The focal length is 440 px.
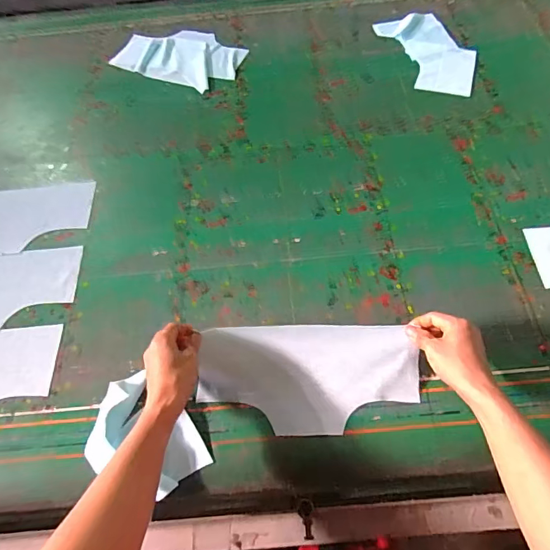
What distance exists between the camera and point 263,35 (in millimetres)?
1057

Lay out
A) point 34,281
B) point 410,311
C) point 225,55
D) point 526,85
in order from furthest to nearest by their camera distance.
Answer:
1. point 225,55
2. point 526,85
3. point 34,281
4. point 410,311

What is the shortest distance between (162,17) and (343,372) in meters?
1.052

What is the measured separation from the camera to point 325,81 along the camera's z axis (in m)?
0.933

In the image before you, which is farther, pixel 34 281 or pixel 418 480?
pixel 34 281

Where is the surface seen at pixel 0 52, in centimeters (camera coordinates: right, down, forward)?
(-71.8, -58.2, 113.8)

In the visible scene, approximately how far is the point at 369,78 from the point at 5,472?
0.955 meters

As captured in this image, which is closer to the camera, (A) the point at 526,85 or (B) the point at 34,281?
(B) the point at 34,281

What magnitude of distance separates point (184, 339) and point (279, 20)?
88.8 centimetres

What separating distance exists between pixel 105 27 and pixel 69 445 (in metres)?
1.051

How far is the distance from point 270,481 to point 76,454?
10.40 inches

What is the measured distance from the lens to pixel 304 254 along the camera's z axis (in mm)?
723

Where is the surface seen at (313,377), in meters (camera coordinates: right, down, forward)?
(0.053, 0.141, 0.597)

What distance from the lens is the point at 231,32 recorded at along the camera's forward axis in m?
1.079

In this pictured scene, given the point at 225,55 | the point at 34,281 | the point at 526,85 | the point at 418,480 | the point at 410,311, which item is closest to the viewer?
the point at 418,480

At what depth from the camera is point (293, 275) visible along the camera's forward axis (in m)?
0.701

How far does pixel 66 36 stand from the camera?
112.7 cm

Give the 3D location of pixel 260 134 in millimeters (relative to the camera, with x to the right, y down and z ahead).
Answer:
(-29, -281, 875)

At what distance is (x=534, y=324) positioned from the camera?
0.630 m

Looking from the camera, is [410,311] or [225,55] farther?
[225,55]

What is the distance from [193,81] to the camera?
0.981 metres

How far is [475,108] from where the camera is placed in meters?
0.877

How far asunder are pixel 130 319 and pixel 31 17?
1.078 meters
